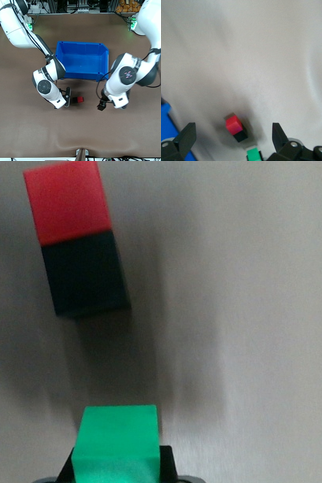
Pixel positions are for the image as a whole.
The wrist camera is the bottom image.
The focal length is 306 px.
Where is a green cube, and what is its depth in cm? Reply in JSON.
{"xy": [118, 470], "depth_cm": 12.4}
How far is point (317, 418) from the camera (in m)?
0.174
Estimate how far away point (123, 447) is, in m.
0.128
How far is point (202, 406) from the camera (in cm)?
17.5
